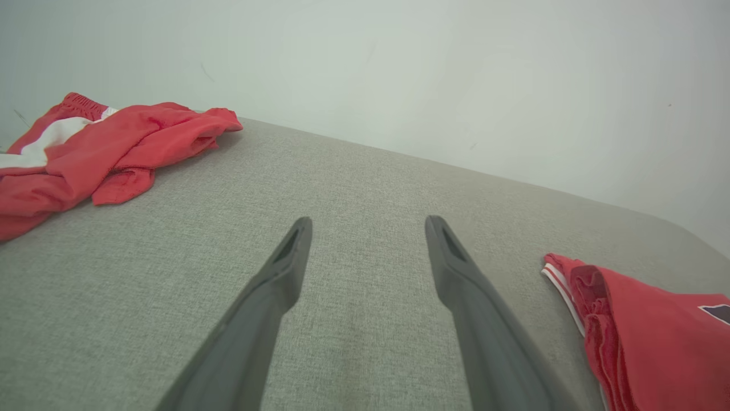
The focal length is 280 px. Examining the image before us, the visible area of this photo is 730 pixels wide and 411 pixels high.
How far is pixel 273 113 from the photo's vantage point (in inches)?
22.70

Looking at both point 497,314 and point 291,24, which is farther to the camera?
point 291,24

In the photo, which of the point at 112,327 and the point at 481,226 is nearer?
the point at 112,327

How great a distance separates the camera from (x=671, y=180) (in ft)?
2.101

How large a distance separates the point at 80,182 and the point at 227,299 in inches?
6.37

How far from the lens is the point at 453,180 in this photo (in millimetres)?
388

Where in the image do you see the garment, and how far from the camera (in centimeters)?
(656,337), 17.6 centimeters

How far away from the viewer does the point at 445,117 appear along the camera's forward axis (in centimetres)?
57.7

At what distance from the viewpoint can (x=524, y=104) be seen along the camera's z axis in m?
0.559

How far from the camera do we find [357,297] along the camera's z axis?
197mm

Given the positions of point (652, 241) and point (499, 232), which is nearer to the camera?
point (499, 232)

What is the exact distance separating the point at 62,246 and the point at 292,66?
1.550 feet

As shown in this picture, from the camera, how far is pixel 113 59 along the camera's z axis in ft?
1.703

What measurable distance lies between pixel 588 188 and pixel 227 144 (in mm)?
788

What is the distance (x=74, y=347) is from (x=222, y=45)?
0.554 meters

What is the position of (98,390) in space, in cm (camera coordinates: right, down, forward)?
(-13.4, 8.7, 12.9)

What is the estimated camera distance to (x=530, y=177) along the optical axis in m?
0.647

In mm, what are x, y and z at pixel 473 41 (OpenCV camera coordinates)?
(202, -327, 501)
